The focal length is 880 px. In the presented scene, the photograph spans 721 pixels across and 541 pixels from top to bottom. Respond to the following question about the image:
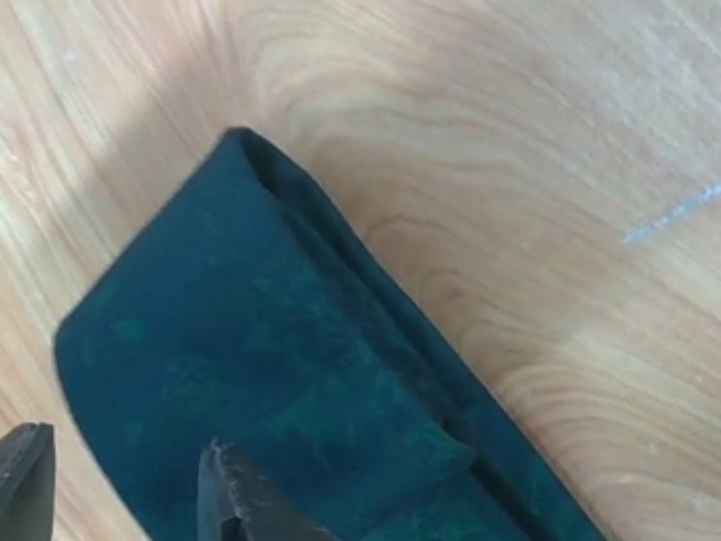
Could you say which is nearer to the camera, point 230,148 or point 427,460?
point 427,460

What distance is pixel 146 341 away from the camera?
0.561ft

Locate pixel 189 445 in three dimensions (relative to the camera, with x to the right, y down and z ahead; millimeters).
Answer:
(-32, 33, 163)

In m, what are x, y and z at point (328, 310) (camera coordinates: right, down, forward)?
(-0.006, 0.007, 0.157)

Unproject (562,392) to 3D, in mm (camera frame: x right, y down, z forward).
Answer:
(39, 25, 188)

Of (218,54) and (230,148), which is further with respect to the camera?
(218,54)

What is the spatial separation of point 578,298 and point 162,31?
12.4 centimetres

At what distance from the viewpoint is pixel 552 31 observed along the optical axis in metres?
0.185

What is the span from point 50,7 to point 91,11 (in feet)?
0.056

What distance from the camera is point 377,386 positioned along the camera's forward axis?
0.501 feet

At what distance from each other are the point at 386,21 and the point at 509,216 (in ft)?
0.165

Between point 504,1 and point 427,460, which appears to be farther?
point 504,1

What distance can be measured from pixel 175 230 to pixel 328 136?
4.9 cm

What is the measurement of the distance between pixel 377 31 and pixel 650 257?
7.4 centimetres

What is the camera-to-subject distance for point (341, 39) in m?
0.206

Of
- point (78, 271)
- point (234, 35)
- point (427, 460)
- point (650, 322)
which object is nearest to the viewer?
point (427, 460)

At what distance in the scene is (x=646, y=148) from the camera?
17.9 centimetres

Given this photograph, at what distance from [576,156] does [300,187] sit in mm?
55

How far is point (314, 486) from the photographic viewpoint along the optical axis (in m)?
0.157

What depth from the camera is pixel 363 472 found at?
0.508 feet

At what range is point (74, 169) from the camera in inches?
9.82

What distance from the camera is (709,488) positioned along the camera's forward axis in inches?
6.96

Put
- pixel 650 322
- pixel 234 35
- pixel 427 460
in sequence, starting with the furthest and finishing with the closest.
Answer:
pixel 234 35 > pixel 650 322 > pixel 427 460
